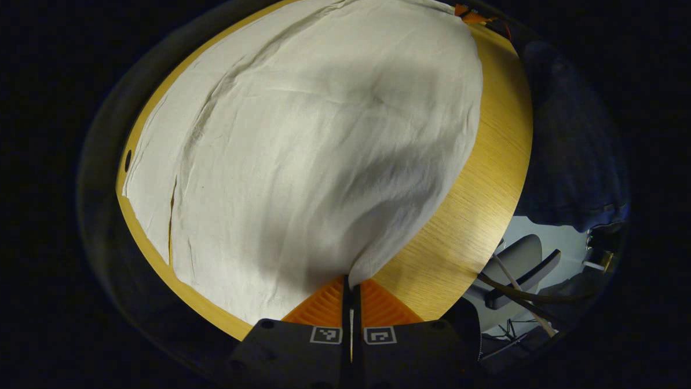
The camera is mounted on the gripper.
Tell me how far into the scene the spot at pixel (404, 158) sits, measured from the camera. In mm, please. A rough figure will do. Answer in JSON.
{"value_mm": 122}
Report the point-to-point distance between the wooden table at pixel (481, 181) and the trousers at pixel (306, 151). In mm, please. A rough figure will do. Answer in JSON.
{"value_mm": 135}
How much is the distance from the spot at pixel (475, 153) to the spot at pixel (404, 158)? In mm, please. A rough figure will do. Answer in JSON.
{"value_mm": 59}
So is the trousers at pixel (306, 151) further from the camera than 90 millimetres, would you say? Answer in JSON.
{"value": true}
